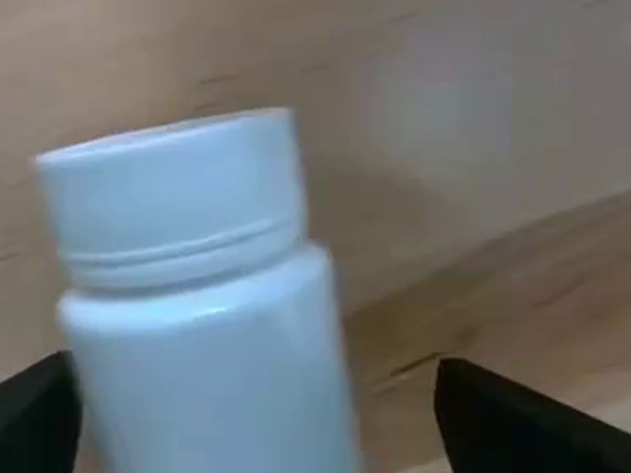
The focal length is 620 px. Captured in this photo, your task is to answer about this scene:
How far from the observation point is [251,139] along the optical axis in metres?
0.076

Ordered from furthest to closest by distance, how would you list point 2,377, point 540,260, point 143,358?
point 540,260 → point 2,377 → point 143,358

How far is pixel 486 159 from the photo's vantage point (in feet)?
0.392

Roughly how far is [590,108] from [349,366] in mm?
64

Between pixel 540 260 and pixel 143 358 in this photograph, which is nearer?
pixel 143 358

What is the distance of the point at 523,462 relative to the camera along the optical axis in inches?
3.37

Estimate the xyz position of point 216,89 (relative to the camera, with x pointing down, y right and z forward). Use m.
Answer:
(-0.025, -0.017, 0.105)

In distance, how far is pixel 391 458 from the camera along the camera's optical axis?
12.9cm

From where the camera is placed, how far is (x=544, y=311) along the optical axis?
0.129 metres

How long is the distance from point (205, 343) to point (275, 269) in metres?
0.013

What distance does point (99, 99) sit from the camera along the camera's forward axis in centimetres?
10.0

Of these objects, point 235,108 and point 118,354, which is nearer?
point 118,354

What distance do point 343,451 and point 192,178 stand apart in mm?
46

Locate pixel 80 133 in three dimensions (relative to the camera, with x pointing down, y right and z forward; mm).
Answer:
(-18, -40, 101)

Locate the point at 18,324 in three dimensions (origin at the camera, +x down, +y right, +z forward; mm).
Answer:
(16, -54, 104)

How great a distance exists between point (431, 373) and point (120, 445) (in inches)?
2.68

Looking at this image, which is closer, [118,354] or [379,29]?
[118,354]

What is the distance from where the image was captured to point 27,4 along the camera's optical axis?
0.311 feet

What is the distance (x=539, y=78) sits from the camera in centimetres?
11.9

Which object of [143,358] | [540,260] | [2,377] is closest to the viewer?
[143,358]

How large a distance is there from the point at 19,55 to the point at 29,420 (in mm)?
59

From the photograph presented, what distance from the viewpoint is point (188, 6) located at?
0.101 m

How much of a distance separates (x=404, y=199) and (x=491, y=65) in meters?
0.027
